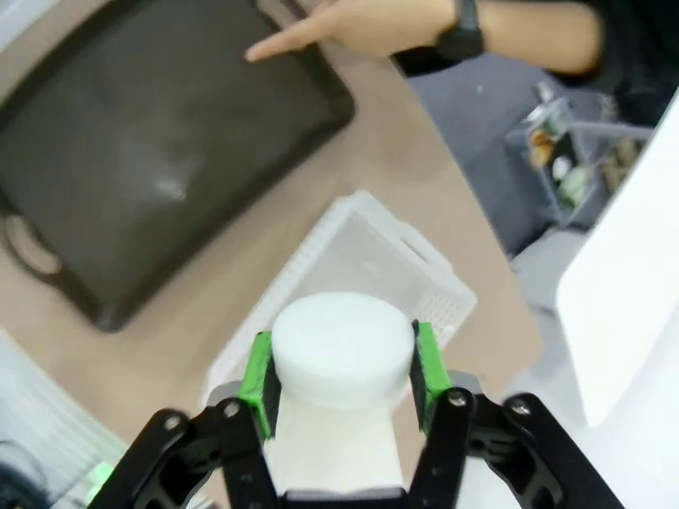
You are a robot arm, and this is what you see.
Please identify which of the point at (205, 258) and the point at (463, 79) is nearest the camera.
point at (205, 258)

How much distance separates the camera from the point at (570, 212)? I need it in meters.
1.633

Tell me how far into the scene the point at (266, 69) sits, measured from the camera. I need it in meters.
0.386

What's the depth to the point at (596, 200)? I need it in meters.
1.841

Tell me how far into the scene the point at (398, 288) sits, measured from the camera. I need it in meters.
0.506

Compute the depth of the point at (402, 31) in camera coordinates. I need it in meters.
0.279

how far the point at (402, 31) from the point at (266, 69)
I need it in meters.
0.172

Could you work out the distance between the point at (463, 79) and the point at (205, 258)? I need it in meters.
1.476

